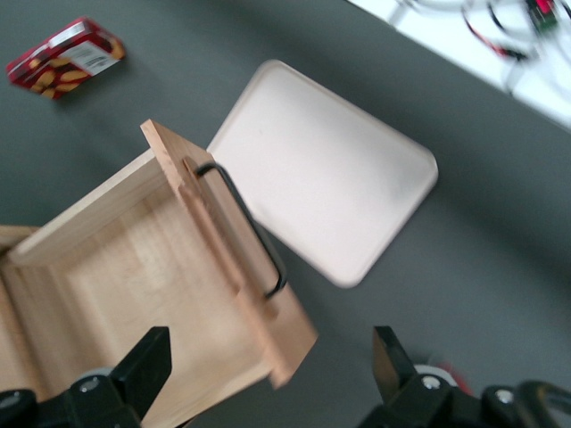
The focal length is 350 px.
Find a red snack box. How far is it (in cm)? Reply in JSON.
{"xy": [80, 51], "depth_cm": 66.9}
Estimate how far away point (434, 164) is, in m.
0.570
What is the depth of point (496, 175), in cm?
54.7
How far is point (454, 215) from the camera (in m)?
0.560
